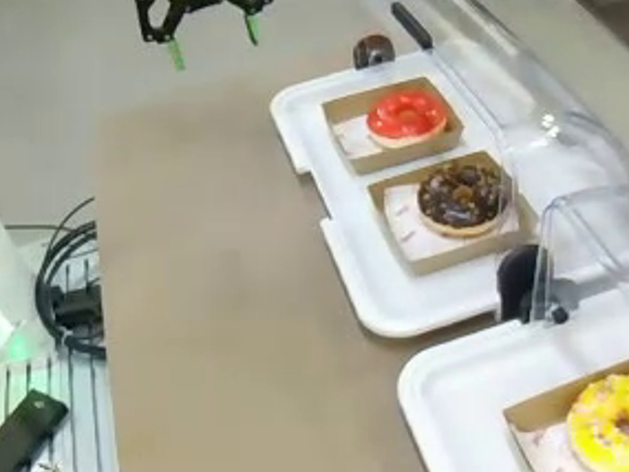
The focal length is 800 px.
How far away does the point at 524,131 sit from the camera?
0.64m

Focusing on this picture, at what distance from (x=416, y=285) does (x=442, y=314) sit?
0.06 m

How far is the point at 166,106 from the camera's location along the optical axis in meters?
1.12

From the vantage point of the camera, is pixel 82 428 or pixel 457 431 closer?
pixel 457 431

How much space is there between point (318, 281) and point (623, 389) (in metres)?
0.33

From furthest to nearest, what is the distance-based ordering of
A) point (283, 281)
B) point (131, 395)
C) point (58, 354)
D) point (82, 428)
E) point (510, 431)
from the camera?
point (58, 354) → point (82, 428) → point (283, 281) → point (131, 395) → point (510, 431)

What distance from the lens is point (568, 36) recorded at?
110.47 inches

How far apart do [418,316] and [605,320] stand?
174 mm

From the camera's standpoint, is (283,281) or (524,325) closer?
(524,325)

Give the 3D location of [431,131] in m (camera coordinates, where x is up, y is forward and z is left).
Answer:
(0.122, 0.920, -0.136)

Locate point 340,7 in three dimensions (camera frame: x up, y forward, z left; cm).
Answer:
(93.3, 319.2, -11.8)

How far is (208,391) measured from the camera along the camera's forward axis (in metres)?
0.73

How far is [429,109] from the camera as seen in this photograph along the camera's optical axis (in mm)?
944

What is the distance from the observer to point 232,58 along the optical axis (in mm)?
2962

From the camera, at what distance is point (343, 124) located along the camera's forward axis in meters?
0.99

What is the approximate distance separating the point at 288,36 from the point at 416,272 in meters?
2.44

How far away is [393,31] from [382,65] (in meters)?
0.05

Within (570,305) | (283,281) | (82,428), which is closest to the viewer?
(570,305)

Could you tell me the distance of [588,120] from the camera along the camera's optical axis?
2.112 feet

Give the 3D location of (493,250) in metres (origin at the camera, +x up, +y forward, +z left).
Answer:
(-0.013, 0.775, -0.176)

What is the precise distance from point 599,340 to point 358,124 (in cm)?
43.3

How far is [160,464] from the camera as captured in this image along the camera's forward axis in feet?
2.22

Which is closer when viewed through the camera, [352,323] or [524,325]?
[524,325]
